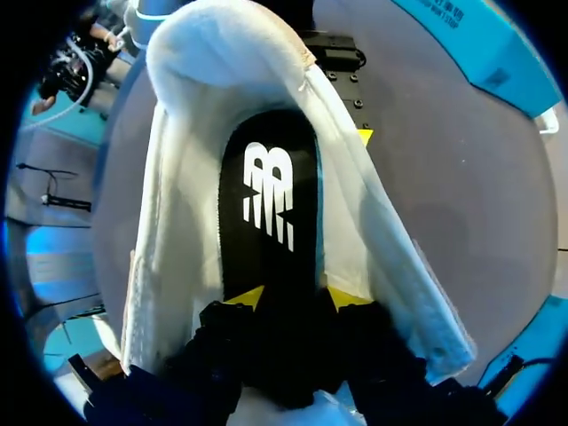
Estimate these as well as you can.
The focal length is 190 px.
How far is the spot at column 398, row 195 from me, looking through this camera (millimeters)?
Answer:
126 millimeters
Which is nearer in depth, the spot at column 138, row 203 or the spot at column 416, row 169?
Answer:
The spot at column 416, row 169
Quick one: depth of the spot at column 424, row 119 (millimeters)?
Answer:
124 millimeters
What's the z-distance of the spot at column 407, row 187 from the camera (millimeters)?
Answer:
125 millimeters
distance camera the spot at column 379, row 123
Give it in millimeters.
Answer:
129 millimeters
